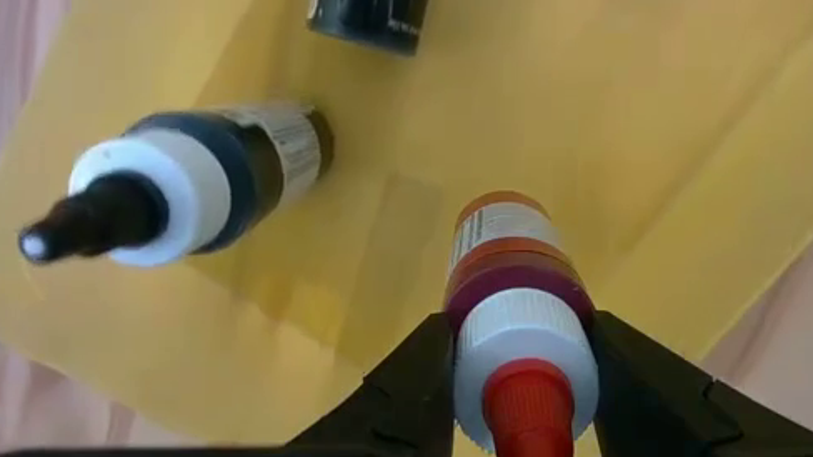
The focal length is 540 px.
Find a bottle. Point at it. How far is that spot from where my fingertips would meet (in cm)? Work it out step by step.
Where the fingertips would meet: pixel (526, 333), depth ≈ 11.0 cm
Bottle: pixel (177, 184), depth ≈ 11.1 cm
Forward = object depth − fingertip depth = 11.1 − 11.0 = 0.1 cm
Right of the fingertips ≈ -7.2 cm
Down from the fingertips ≈ -3.0 cm
Distance = √(forward² + right² + down²) = √(0.1² + (-7.2)² + (-3.0)²) = 7.8 cm
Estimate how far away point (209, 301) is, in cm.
22.1
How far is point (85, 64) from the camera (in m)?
0.191
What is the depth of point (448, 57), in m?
0.191
